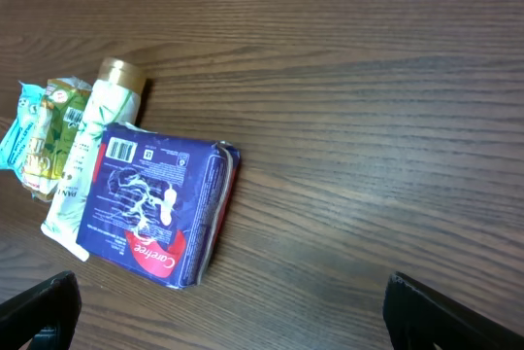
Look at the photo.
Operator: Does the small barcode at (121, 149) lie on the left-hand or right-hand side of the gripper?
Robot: My answer: left.
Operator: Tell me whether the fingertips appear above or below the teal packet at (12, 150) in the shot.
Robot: The fingertips appear below the teal packet at (12, 150) in the shot.
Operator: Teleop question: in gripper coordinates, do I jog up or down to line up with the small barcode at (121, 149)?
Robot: Move down.
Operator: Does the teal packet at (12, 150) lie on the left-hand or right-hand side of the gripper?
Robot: My answer: left.
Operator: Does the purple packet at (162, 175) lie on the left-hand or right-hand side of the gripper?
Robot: My answer: left.
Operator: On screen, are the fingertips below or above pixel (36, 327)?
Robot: The fingertips appear above pixel (36, 327) in the shot.
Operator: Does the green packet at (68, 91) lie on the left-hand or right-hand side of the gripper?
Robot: My answer: left.
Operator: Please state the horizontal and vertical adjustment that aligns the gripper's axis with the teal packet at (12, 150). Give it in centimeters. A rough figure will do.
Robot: It's 27cm left and 6cm down.
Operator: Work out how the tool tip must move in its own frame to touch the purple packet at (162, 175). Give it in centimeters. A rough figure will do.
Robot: Move 6cm left, 4cm down and 17cm forward.
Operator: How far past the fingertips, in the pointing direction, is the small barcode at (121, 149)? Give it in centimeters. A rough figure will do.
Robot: The small barcode at (121, 149): 19cm.
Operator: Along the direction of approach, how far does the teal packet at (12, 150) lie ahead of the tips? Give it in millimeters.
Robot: 292mm ahead.
